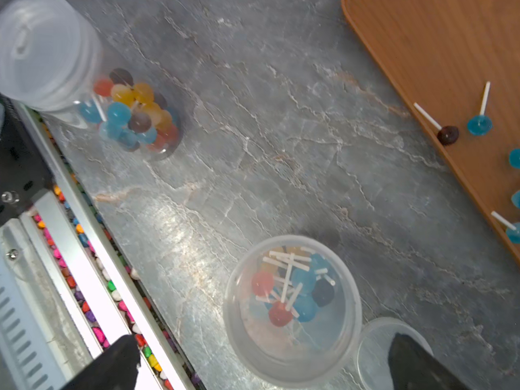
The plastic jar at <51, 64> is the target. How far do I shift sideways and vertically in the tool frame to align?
left by 10.8 cm; up by 8.3 cm
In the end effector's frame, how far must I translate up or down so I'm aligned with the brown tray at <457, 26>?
up by 10.7 cm
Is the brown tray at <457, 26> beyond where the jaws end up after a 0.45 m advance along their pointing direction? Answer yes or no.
no
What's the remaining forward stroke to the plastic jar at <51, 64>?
8.7 cm
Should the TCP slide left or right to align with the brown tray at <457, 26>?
right
